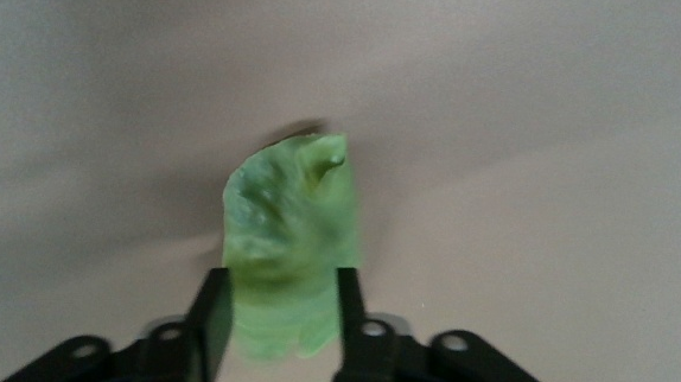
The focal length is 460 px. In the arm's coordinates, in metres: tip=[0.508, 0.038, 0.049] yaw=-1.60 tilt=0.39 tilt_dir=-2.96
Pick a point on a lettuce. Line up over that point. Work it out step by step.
Lettuce: pixel (292, 239)
Where the gripper would land: (283, 290)
Gap right in the image ~ 0.004 m
Gap up in the image ~ 0.016 m
Image right, in the arm's axes = (cos(yaw), sin(yaw)) = (cos(-1.60), sin(-1.60)) = (-0.029, -1.000)
Image up, in the arm's axes = (-sin(yaw), cos(yaw)) = (1.000, -0.029)
Move = gap right * image right + gap up * image up = 0.004 * (-0.029, -1.000) + 0.016 * (1.000, -0.029) = (0.016, -0.004) m
Target = tip + move = (0.508, 0.038) + (0.016, -0.004) = (0.524, 0.034) m
Distance to move = sqrt(0.016**2 + (-0.004)**2) = 0.016 m
Already lined up (within 0.02 m)? 0.016 < 0.02, so yes
